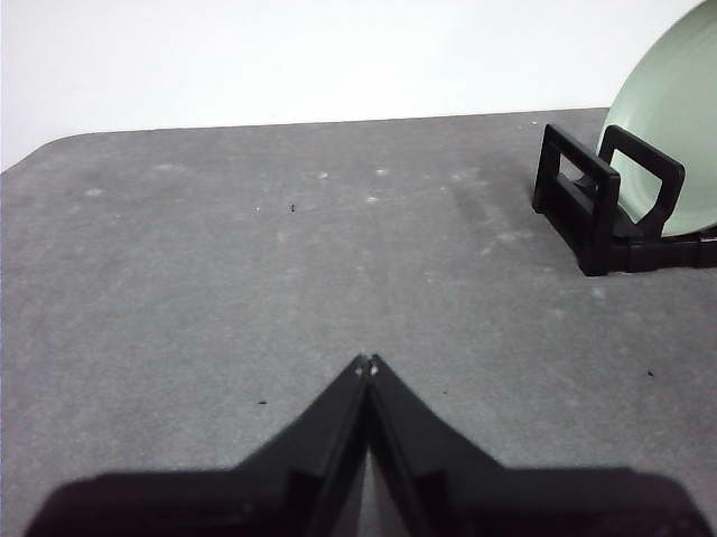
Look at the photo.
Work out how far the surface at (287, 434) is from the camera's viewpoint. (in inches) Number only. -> 3.6
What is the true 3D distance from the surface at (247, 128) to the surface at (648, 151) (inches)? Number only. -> 20.0
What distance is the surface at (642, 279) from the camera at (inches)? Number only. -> 14.4
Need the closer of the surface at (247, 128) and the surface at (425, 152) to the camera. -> surface at (425, 152)
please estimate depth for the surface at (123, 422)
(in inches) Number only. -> 10.6
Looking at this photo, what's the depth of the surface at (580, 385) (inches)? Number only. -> 11.1
